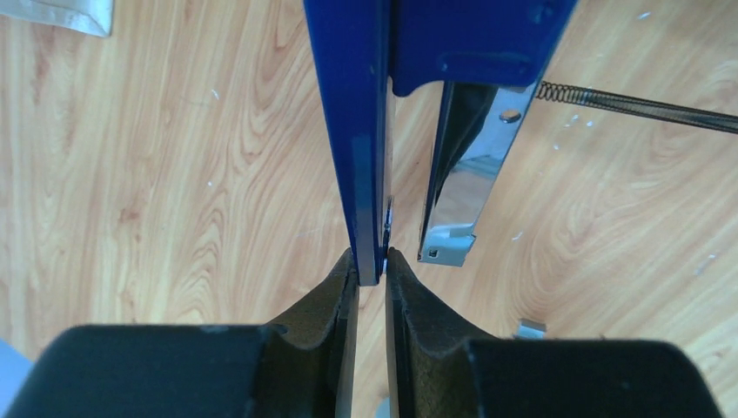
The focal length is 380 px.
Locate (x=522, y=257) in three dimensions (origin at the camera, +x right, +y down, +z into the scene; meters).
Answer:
(0.083, 0.025, 0.213)

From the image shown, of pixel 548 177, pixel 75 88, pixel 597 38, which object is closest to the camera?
pixel 597 38

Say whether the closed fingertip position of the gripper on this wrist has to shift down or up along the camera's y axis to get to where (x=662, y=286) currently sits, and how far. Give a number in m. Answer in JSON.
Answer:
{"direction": "down", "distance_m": 0.021}

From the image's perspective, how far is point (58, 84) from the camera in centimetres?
29.3

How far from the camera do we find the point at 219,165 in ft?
0.870

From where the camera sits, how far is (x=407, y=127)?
0.212 metres

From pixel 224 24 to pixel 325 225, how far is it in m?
0.139

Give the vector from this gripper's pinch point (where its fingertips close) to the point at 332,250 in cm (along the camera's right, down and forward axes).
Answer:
(-2.8, 0.8, 10.6)

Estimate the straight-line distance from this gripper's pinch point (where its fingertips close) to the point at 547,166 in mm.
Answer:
109

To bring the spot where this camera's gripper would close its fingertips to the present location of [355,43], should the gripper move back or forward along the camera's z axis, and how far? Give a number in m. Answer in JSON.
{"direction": "back", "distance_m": 0.100}

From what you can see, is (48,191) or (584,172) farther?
(48,191)

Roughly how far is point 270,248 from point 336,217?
62 millimetres

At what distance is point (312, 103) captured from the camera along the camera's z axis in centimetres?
22.7

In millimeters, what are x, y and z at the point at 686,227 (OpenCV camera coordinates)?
(152, 7, 182)

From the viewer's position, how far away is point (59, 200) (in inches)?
13.31

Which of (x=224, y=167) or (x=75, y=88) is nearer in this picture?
(x=224, y=167)

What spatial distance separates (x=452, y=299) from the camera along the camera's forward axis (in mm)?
237

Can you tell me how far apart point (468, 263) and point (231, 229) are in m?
0.173

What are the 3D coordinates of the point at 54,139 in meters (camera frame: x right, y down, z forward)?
(-0.272, -0.062, 0.315)

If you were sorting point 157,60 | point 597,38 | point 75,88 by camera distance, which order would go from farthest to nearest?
point 75,88 > point 157,60 > point 597,38

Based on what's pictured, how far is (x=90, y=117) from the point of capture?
11.51 inches

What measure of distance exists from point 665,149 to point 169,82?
29.7cm

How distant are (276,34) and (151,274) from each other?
0.774 feet

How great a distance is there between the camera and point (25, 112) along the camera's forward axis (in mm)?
316

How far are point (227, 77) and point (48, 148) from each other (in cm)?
20.6

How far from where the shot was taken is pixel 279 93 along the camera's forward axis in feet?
0.762
